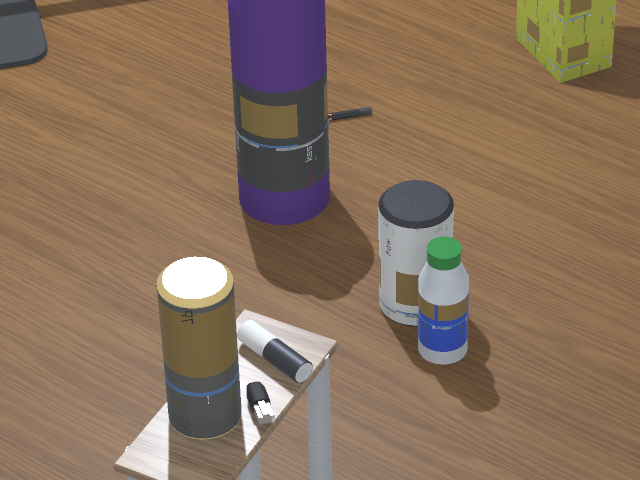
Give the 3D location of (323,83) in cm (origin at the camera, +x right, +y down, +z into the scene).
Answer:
(0.3, -14.4, 209.4)

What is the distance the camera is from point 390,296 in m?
2.04

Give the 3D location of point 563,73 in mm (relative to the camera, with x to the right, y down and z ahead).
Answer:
(248, -170, 2326)

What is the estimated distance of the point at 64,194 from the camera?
221.0cm

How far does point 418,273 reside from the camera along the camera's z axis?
78.96 inches

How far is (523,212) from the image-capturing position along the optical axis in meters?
2.17

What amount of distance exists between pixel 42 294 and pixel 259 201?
224 millimetres

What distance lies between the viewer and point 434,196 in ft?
6.56

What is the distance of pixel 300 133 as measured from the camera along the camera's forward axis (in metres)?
2.10

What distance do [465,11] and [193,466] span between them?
37.24 inches

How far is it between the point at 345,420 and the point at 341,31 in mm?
589

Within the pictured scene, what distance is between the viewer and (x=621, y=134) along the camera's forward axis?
226.4cm

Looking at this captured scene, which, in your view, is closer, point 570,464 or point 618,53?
point 570,464

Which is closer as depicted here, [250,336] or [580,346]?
[250,336]

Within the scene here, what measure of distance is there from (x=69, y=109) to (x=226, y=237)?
26.7cm

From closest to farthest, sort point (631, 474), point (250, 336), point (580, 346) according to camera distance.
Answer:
point (250, 336) < point (631, 474) < point (580, 346)

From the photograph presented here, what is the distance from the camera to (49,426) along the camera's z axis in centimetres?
196.3

